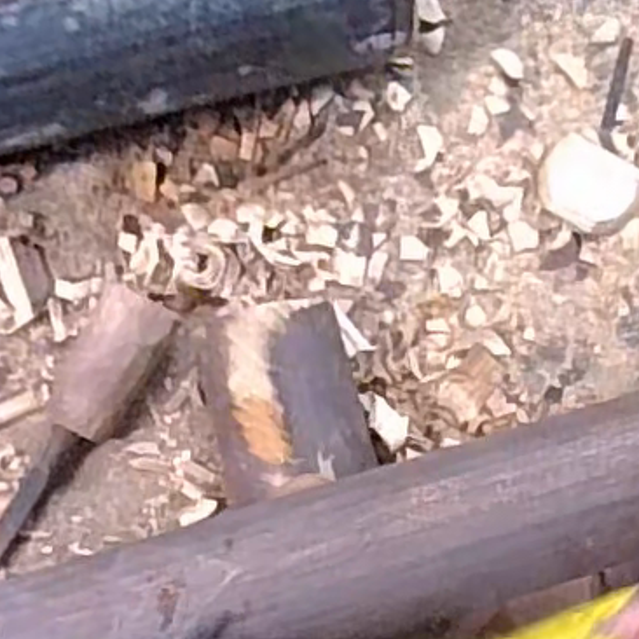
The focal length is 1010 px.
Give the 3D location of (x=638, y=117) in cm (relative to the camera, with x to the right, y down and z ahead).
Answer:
(19.0, -12.0, 60.6)

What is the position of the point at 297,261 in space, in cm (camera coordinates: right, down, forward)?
(-1.1, -3.2, 59.1)

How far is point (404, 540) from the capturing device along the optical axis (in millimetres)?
445

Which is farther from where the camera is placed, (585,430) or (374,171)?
(374,171)

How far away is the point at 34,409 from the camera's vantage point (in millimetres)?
581

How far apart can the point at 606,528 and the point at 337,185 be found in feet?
0.861

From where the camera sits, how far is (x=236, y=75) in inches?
21.52

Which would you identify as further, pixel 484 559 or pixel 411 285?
pixel 411 285

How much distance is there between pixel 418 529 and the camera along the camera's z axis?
0.446m

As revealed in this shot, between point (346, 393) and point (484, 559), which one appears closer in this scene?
point (484, 559)

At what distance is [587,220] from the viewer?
1.938 ft

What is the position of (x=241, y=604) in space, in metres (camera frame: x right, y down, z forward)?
(-0.035, 0.127, 0.447)

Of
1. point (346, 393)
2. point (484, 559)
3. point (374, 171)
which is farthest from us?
point (374, 171)

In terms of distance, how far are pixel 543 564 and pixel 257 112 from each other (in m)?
0.312

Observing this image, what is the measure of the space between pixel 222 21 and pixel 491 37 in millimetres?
175

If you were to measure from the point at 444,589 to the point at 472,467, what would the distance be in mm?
57

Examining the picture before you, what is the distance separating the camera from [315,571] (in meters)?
0.448

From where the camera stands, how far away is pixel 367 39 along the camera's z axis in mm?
548

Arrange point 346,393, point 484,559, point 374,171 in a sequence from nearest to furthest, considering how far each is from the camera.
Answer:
1. point 484,559
2. point 346,393
3. point 374,171

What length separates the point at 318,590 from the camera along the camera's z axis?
44.7 cm

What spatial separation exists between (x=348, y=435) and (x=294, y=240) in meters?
0.126

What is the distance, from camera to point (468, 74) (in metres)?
0.616

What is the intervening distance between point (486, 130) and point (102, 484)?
299 millimetres
